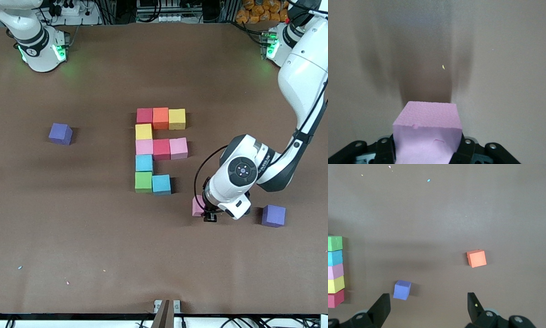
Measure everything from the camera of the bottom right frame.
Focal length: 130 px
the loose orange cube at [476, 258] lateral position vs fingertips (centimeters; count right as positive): 17.3
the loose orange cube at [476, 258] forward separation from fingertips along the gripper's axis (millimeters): 373
